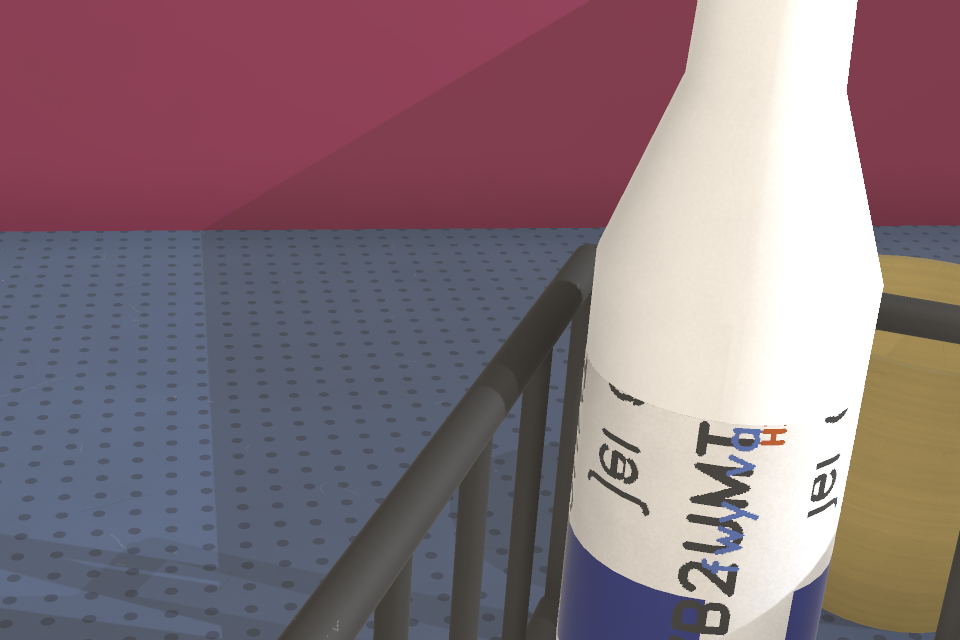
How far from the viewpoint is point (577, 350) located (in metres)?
0.37

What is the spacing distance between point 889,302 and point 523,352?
99 millimetres

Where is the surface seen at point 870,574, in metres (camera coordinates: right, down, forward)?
(0.113, 0.074, 0.408)

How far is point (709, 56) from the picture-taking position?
0.890 feet

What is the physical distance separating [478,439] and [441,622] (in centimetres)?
15.4

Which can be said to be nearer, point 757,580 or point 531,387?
point 757,580

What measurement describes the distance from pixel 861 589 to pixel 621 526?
144 mm

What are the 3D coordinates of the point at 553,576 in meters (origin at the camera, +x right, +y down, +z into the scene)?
(0.021, 0.072, 0.397)

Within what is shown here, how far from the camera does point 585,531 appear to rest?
30.9 cm

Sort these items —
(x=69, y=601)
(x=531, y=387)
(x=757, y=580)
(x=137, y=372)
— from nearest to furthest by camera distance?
(x=757, y=580) → (x=531, y=387) → (x=69, y=601) → (x=137, y=372)

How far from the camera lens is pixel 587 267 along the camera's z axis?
347mm

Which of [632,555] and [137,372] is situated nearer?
[632,555]

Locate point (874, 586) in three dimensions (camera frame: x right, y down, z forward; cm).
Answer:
(11.5, 7.8, 40.9)

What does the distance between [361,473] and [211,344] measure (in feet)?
0.39

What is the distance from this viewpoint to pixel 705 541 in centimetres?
29.0

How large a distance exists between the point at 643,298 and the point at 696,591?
0.212 ft

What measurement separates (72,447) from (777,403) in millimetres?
288

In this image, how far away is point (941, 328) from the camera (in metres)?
0.34

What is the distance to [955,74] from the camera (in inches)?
28.83

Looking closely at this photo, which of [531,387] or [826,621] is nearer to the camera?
[531,387]

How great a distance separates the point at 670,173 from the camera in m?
0.28

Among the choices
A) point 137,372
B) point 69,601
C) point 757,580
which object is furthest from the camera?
point 137,372

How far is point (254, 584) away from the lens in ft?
1.37
